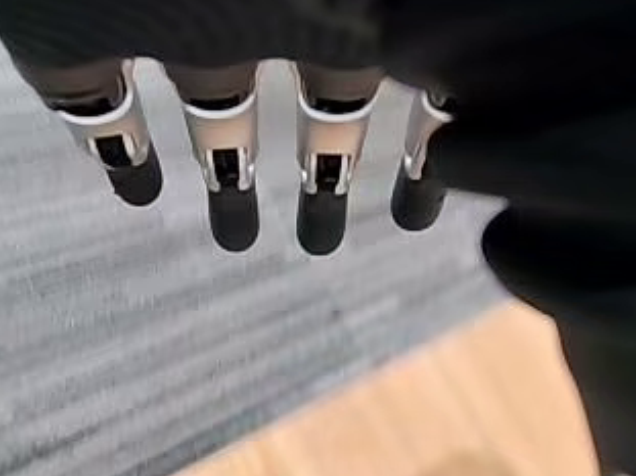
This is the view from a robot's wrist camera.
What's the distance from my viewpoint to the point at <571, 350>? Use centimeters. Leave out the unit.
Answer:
7.3
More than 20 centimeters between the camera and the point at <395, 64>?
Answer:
nope
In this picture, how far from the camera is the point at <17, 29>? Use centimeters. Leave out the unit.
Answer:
8.1
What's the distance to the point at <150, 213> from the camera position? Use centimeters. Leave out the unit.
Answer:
74.5
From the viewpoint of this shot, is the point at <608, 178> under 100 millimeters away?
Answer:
yep
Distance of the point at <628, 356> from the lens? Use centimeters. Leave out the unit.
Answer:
6.5
